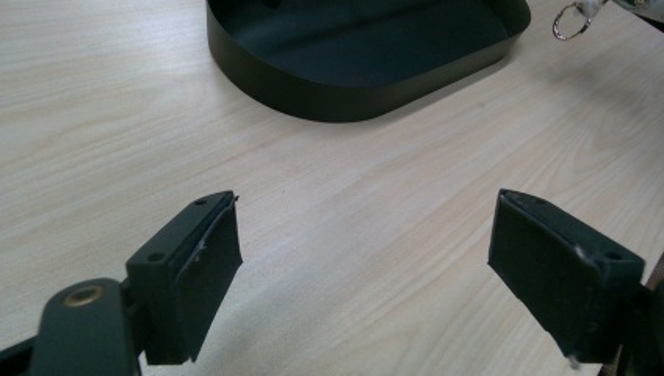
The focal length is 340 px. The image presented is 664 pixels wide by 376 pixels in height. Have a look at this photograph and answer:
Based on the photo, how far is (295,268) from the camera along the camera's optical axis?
0.513ft

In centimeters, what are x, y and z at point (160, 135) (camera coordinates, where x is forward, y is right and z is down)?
(17.6, -8.9, -2.7)

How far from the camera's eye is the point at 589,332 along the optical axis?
0.064 metres

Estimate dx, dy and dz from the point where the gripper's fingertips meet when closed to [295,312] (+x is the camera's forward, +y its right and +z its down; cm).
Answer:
(3.3, -2.6, 4.6)

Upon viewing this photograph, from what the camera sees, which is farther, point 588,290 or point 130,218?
point 130,218

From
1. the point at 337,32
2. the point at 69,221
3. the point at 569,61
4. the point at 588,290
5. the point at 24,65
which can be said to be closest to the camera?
the point at 588,290

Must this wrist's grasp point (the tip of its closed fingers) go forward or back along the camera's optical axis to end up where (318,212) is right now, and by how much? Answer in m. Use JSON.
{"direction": "forward", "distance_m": 0.061}

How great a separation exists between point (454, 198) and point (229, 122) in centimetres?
13.8

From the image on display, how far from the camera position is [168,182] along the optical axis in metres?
0.164

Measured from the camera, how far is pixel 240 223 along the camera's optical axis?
162 millimetres

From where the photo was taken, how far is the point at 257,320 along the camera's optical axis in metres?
0.141

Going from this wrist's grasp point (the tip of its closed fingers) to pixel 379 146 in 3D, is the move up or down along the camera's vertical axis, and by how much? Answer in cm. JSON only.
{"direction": "up", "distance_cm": 3.3}

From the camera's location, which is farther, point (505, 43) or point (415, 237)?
point (505, 43)

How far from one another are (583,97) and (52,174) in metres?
0.389

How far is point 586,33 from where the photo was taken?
38.1cm

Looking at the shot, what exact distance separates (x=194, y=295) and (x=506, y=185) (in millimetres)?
205

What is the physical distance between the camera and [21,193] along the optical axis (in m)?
0.145

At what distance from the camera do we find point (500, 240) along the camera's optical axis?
0.090 m

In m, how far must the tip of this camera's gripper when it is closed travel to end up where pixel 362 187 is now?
0.077

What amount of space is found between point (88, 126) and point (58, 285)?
81mm

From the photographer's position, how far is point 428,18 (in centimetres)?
30.6

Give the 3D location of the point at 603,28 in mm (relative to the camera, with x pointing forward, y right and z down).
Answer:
(400, 322, -189)

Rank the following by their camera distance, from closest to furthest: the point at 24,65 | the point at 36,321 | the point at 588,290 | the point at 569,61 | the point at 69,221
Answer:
the point at 588,290, the point at 36,321, the point at 69,221, the point at 24,65, the point at 569,61

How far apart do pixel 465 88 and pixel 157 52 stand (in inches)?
8.64

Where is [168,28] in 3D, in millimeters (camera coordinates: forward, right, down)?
(220, -107, -104)

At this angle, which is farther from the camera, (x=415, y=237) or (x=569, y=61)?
(x=569, y=61)

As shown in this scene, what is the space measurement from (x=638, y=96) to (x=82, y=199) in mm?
457
